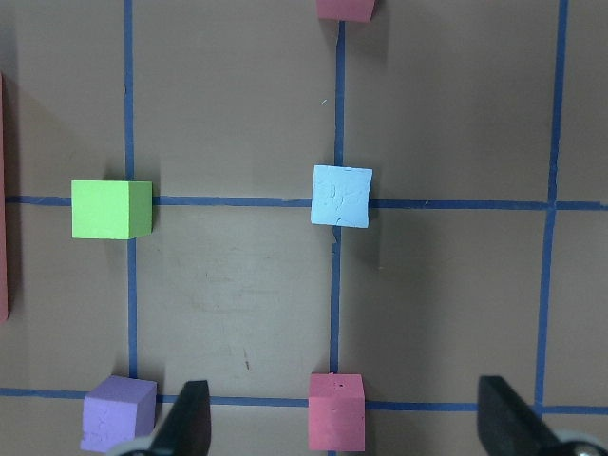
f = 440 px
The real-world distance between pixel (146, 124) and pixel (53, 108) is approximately 11.1 centimeters.
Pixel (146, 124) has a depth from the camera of 50.7 centimeters.
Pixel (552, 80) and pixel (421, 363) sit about 35.3 centimeters from each other.
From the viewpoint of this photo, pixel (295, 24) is 49.2 centimeters away.
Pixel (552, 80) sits 48.7 centimeters from the camera.
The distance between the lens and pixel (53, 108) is 50.9 centimeters.
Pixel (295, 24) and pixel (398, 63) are 12.2 centimeters apart.
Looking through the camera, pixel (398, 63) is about 49.1 centimeters away.
